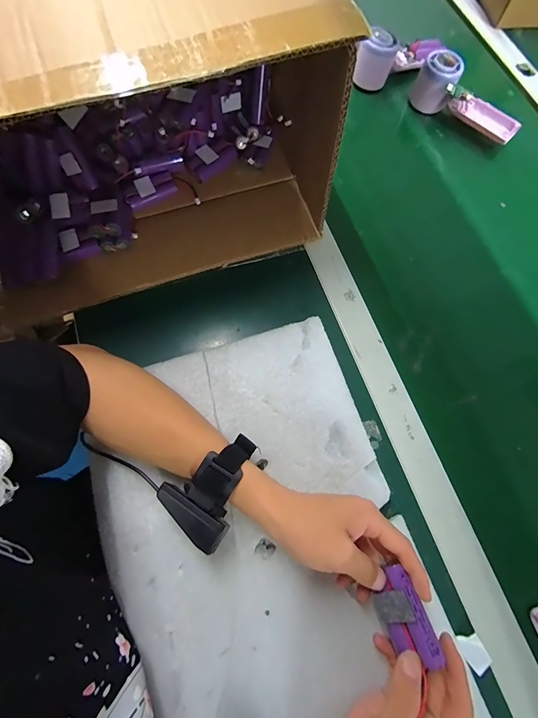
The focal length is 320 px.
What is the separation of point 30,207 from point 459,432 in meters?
0.59

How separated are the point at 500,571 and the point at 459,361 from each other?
0.909 ft

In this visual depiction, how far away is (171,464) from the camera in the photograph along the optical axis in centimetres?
29.0

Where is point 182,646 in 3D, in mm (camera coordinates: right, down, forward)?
(-76, 251, 284)

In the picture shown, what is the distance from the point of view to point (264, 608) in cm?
29.6

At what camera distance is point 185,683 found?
27.6cm

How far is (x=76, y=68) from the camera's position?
0.679ft

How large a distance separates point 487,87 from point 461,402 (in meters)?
0.52

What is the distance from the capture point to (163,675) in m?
0.28

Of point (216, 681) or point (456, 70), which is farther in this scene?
point (456, 70)

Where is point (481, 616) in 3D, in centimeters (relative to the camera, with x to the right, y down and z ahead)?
(20.2, 24.6, 30.9)

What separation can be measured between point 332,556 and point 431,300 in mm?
453

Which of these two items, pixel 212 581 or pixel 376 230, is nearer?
pixel 212 581

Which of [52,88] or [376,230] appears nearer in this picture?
[52,88]

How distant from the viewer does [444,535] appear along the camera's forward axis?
321mm

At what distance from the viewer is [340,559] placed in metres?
0.24

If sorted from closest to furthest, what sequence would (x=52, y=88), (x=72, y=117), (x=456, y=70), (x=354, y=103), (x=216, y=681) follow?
(x=52, y=88) → (x=216, y=681) → (x=72, y=117) → (x=456, y=70) → (x=354, y=103)

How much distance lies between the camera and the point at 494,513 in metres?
0.36

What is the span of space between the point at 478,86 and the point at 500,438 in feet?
1.86

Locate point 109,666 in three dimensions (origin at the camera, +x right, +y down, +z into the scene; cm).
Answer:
(-11.2, 21.7, 22.8)

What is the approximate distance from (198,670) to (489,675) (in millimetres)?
258

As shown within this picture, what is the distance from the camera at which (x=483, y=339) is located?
48.5 centimetres

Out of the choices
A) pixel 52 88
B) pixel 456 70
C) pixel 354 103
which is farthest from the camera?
pixel 354 103
